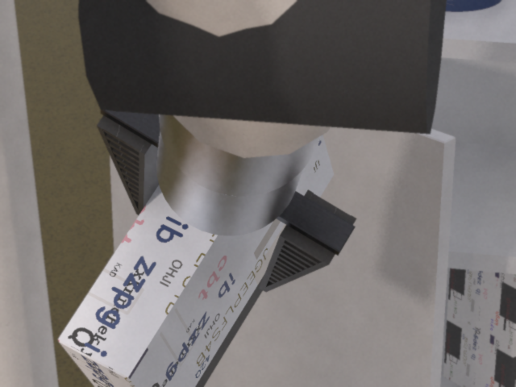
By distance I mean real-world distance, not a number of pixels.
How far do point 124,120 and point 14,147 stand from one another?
30.8 centimetres

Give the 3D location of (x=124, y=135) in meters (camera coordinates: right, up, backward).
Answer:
(-0.055, 0.024, -0.651)

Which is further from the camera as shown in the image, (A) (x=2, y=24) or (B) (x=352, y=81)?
(B) (x=352, y=81)

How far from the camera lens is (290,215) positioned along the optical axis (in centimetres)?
64.2

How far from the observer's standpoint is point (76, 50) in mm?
4232

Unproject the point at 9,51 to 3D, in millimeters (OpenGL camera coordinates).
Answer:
(-52, 30, -331)

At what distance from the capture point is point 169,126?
558 millimetres

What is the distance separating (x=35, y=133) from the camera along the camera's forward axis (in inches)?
147.61

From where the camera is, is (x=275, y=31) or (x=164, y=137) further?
(x=164, y=137)

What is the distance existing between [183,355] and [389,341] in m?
0.558

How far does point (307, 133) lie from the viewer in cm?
51.5

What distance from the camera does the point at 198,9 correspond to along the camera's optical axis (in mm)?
418

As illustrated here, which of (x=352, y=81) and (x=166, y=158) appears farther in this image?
(x=166, y=158)

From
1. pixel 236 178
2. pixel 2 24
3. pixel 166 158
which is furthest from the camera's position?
pixel 166 158

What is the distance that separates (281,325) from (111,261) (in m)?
0.658

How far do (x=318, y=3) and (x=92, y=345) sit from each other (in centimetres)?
32.3

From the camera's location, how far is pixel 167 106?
0.459 metres

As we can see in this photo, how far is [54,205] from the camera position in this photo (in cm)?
341.3

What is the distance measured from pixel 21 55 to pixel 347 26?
3.846 m

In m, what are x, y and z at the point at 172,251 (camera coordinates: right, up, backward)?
(-0.039, -0.027, -0.724)

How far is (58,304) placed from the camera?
9.962ft

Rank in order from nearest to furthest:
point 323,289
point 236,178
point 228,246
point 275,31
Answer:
point 275,31, point 236,178, point 228,246, point 323,289

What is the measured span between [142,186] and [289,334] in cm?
68.7
